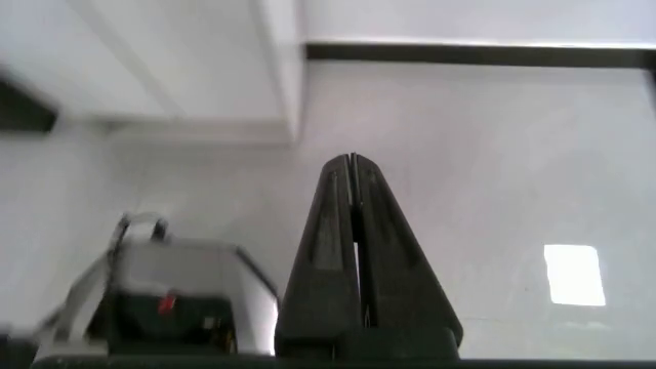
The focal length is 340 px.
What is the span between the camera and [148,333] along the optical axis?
759mm

